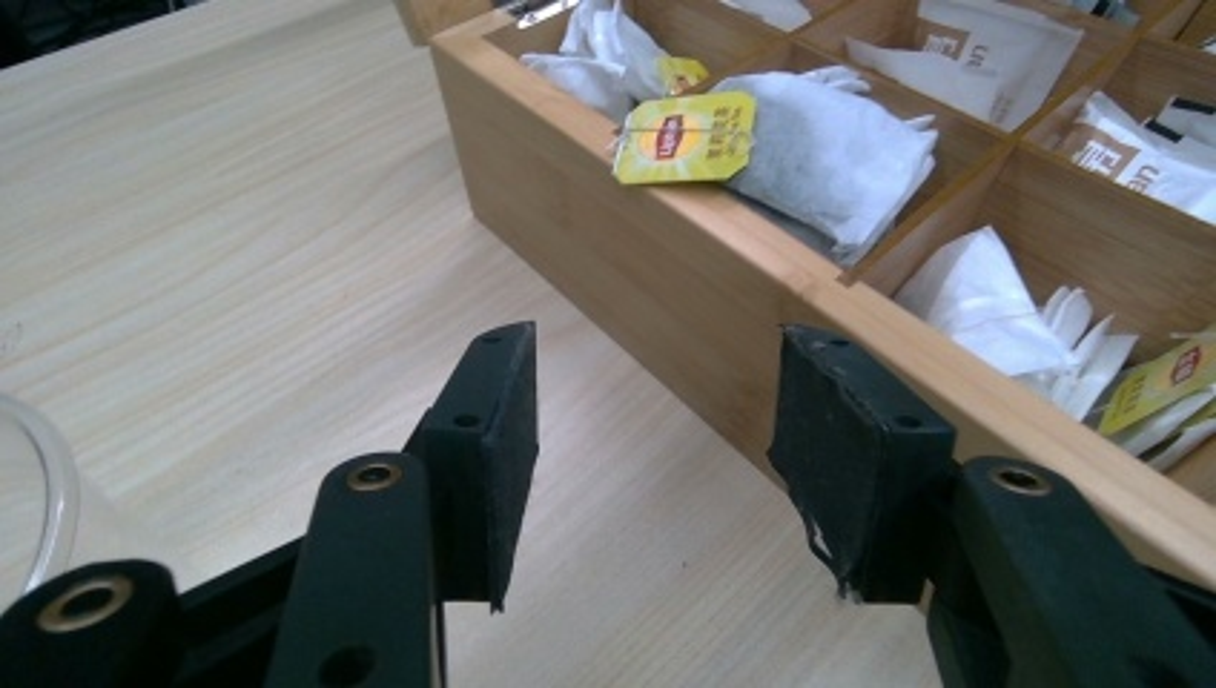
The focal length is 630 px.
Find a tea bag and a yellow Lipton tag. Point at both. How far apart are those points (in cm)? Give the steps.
Tea bag: at (838, 167), depth ≈ 14.1 cm
Yellow Lipton tag: at (686, 136), depth ≈ 15.1 cm
Offset across the image ≈ 3.5 cm
Depth offset = 15.1 − 14.1 = 1.0 cm
Distance = √(offset across the image² + depth offset²) = √(3.5² + 1.0²) = 3.6 cm
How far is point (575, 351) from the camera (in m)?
0.21
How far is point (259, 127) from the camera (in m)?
0.30
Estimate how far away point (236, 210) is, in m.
0.26
